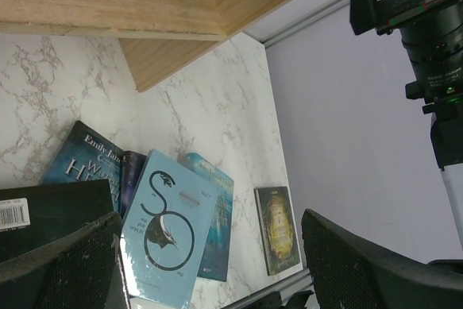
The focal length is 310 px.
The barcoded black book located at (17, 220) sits 30.3 cm from the gripper's fingertips.
